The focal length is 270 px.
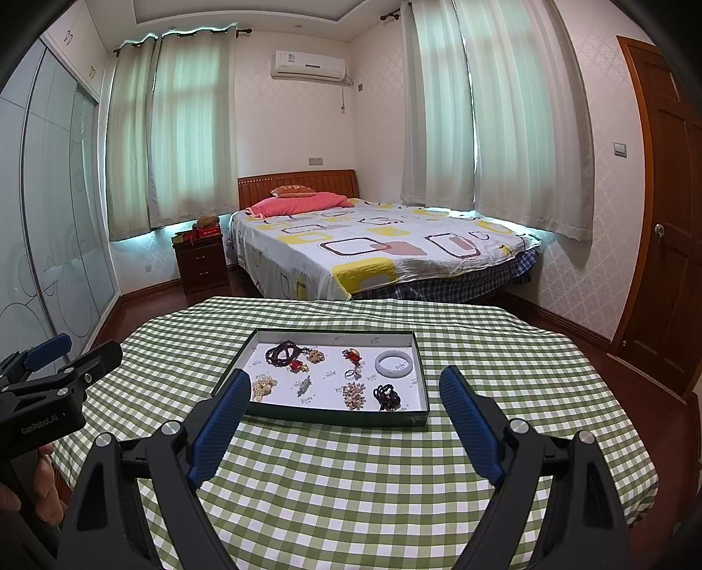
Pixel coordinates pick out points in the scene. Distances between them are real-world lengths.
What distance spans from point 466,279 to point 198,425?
1.147m

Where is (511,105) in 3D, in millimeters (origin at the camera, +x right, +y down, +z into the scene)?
(1068, -1240, 1102)

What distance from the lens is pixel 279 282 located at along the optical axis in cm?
119.6

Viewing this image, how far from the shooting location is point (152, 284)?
221.1cm

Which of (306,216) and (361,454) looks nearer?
(361,454)

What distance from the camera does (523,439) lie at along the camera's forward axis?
0.206 feet

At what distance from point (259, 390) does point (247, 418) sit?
0.211ft

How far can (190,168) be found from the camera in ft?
6.510

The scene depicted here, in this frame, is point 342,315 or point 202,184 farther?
point 202,184

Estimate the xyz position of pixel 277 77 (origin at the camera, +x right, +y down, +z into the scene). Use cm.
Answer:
(-69.0, -237.9, 205.4)

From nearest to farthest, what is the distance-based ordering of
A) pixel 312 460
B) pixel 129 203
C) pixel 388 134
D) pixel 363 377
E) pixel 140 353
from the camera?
pixel 312 460, pixel 363 377, pixel 140 353, pixel 129 203, pixel 388 134

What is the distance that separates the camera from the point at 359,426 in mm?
354

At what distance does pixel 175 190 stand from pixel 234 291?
113.3cm

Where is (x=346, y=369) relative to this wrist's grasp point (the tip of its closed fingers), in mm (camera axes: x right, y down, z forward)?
(5, 84, 342)

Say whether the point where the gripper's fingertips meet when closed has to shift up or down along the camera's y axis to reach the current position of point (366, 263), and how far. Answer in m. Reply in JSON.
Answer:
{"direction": "up", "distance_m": 0.152}

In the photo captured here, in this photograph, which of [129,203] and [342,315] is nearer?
[342,315]

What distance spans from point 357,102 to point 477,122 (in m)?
1.685

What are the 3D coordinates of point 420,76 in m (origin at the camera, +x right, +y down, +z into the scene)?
(0.648, -1.873, 1.577)

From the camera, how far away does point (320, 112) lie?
2.461 meters

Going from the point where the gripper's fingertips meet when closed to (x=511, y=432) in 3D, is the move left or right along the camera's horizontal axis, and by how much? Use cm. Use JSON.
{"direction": "right", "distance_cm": 5.4}

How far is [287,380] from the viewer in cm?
45.0

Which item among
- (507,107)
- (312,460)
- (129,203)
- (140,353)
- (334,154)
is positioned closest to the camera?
(312,460)

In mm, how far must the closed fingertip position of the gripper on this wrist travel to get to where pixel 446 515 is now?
248

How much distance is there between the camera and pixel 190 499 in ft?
0.149

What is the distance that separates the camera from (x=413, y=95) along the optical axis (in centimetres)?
171.0

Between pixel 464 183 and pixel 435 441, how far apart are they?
1.875m

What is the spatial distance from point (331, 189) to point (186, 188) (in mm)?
1552
